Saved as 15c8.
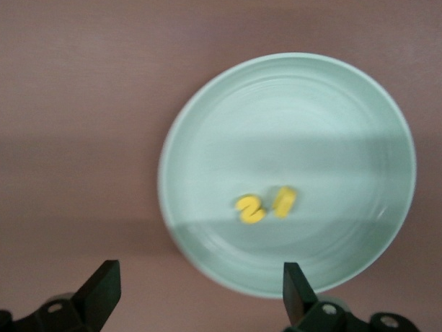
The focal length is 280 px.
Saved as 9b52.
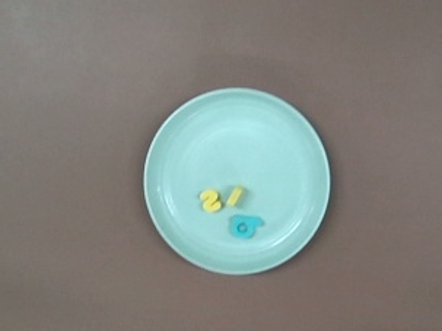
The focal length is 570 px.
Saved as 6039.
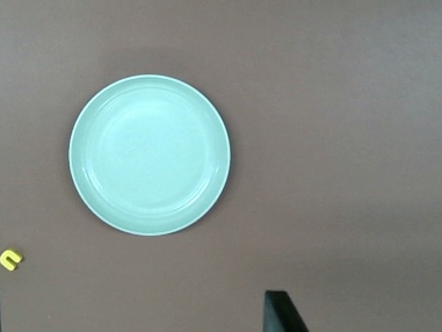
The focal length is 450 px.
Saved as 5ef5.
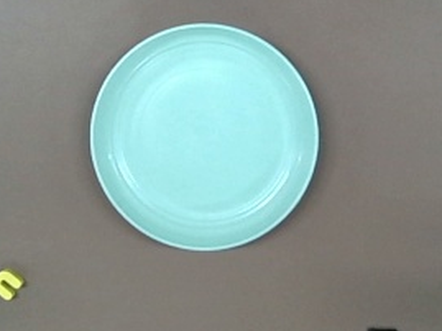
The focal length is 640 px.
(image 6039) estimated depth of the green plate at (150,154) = 56.8 cm
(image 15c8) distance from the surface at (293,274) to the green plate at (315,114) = 13.7 cm
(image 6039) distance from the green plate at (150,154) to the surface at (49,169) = 13.4 cm
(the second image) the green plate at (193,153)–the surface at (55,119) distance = 15.9 cm
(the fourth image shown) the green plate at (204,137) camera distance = 57.4 cm
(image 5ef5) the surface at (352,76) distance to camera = 56.3 cm
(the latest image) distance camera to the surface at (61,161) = 59.0 cm
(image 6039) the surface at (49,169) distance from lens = 56.5 cm
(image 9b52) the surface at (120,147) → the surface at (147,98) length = 6.3 cm
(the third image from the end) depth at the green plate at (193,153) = 62.7 cm
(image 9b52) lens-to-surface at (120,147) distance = 64.3 cm
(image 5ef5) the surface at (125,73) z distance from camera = 55.6 cm
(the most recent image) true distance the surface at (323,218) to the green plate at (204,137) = 13.1 cm
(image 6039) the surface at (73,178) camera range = 54.3 cm
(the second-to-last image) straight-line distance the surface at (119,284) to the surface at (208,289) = 11.7 cm
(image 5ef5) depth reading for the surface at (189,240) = 57.5 cm
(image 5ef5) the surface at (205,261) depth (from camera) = 59.5 cm
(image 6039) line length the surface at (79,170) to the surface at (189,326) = 25.0 cm
